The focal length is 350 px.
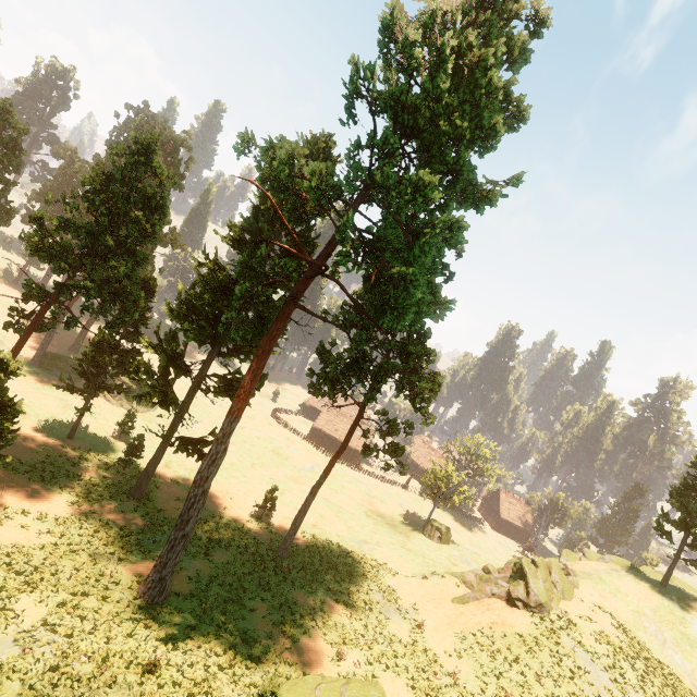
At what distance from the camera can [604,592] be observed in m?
29.6

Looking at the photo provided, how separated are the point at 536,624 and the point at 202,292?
112ft

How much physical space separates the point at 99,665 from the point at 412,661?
55.0 ft

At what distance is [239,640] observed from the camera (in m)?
18.5

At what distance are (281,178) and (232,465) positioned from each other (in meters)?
35.9

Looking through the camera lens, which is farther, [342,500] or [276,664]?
[342,500]

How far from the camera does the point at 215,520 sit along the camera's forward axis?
30453 millimetres

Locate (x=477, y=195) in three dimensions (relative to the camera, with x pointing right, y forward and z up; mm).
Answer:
(7377, 19922, 8747)

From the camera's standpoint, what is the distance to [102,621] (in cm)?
1612

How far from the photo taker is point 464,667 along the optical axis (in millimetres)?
21516

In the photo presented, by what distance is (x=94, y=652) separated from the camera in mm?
14391

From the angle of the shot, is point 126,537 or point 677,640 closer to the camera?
point 126,537

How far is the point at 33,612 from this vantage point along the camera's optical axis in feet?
50.5

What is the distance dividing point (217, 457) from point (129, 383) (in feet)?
116

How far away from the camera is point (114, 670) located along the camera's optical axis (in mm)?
13984

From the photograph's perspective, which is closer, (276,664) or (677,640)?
(276,664)

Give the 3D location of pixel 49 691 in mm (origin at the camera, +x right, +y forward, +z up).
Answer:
(-10374, 12094, -11886)

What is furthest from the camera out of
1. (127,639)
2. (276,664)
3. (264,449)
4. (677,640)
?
(264,449)

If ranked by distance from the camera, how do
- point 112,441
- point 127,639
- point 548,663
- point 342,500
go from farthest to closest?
point 342,500
point 112,441
point 548,663
point 127,639

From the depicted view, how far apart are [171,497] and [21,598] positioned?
1584 cm

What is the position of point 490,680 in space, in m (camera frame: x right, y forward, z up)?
(8.39, 20.56, -19.57)

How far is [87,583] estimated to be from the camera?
59.1 ft

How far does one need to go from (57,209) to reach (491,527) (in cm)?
10417
